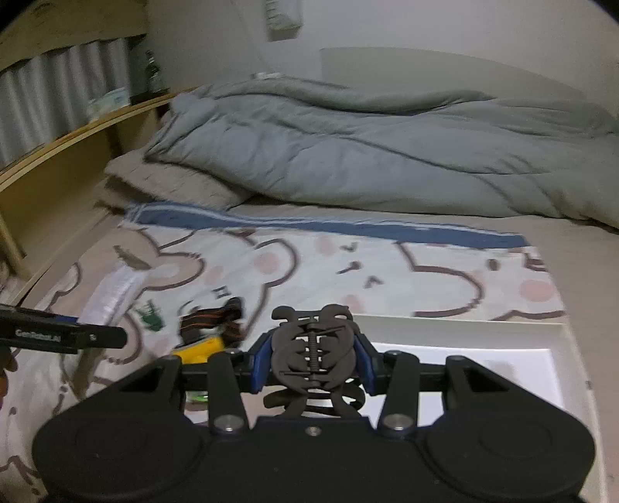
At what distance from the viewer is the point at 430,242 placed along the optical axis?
19.61 inches

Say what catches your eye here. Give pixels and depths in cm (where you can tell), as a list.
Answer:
- wooden shelf [58, 162]
- yellow headlamp [201, 348]: 33.0 cm
- striped strap [209, 317]: 37.0 cm
- white box [516, 365]: 29.6 cm

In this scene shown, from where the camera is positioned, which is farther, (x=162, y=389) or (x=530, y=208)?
(x=530, y=208)

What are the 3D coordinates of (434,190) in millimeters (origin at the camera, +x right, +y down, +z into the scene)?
(271, -181, 604)

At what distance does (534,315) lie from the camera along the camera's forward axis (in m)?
0.347

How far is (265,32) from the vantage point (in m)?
0.882

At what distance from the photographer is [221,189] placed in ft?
2.335

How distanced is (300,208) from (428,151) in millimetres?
347

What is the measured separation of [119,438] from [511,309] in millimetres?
481

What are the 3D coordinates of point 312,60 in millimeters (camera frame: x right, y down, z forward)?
(-14, -837, 935)

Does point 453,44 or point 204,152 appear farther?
point 453,44

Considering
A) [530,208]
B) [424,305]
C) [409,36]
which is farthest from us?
[409,36]

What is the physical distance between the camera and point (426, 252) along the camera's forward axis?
0.473 metres

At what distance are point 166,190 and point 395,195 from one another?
0.564 meters

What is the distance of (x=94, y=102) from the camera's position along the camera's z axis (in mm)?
699

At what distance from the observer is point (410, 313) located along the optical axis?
0.399m

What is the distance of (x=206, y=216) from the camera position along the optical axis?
2.098ft

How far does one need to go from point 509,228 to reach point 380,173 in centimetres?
33.1
